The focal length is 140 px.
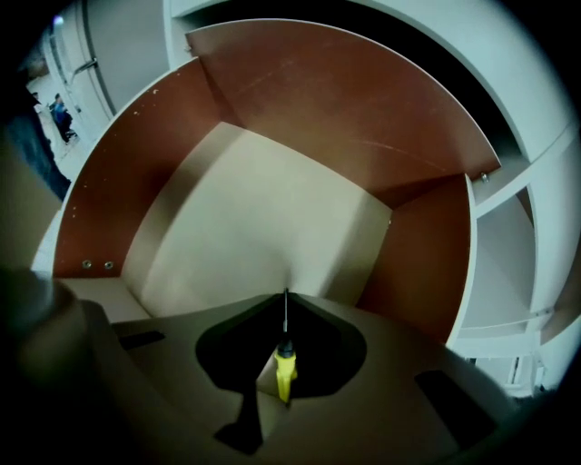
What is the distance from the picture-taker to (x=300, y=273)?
0.434 ft

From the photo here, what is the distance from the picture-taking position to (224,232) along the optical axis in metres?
0.133

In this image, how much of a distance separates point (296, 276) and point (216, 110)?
230 millimetres

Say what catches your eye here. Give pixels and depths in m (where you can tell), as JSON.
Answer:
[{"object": "screwdriver", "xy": [284, 368]}, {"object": "pale beige floor", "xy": [255, 218], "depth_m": 0.138}]

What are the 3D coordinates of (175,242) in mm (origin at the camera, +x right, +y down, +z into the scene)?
(-128, 18, 127)

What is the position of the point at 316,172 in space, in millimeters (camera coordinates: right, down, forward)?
(31, -64, 152)

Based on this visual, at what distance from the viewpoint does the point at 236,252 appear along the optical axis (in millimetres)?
131

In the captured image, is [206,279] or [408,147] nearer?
[408,147]

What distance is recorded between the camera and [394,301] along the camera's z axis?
0.089 metres

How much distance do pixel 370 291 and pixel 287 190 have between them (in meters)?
0.140

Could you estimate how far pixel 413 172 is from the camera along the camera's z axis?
0.301 ft

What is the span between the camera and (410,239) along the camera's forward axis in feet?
0.346

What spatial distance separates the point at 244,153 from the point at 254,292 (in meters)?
0.159

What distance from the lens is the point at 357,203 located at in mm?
149

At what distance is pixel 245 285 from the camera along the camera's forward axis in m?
0.127

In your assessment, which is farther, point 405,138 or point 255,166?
point 255,166

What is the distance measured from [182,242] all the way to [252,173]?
110 mm

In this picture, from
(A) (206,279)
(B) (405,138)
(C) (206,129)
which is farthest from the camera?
(C) (206,129)
